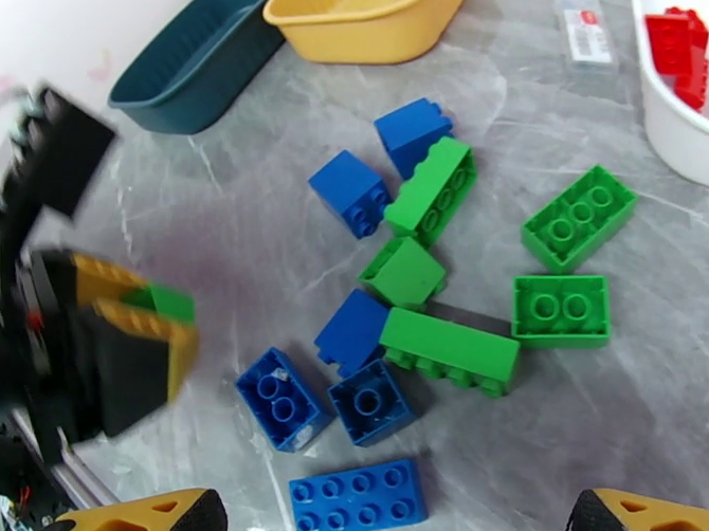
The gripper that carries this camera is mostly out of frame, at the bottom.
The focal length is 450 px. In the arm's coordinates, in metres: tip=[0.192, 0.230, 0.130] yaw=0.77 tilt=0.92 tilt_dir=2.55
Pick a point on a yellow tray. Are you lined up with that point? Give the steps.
Yellow tray: pixel (371, 17)
Spot straight below the gripper: (466, 498)
Gap right in the picture ≈ -0.033 m
Gap up in the picture ≈ 0.302 m
Picture right, in the arm's axes = (cos(yaw), sin(yaw)) = (cos(0.77), sin(0.77)) = (0.718, 0.696)
Picture up, in the arm's axes = (-sin(yaw), cos(yaw)) = (-0.696, 0.718)
Move = gap right × picture right + gap up × picture up = -0.033 × (0.718, 0.696) + 0.302 × (-0.696, 0.718) = (-0.234, 0.194) m
Goal = tip + move = (0.192, 0.230) + (-0.234, 0.194) = (-0.042, 0.424) m
Length of the move = √((-0.234)² + 0.194²) = 0.304 m
Lined up (within 0.02 m)? 0.304 ≥ 0.02, so no
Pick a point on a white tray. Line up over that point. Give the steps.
White tray: pixel (702, 152)
Spot straight below the gripper: (466, 498)
Gap right in the picture ≈ 0.155 m
Gap up in the picture ≈ 0.161 m
Picture right, in the arm's axes = (cos(yaw), sin(yaw)) = (cos(0.77), sin(0.77)) = (0.718, 0.696)
Picture up, in the arm's axes = (-sin(yaw), cos(yaw)) = (-0.696, 0.718)
Move = gap right × picture right + gap up × picture up = 0.155 × (0.718, 0.696) + 0.161 × (-0.696, 0.718) = (-0.001, 0.223) m
Goal = tip + move = (0.192, 0.230) + (-0.001, 0.223) = (0.191, 0.453) m
Length of the move = √((-0.001)² + 0.223²) = 0.223 m
Lined up already (within 0.02 m)? 0.223 ≥ 0.02, so no
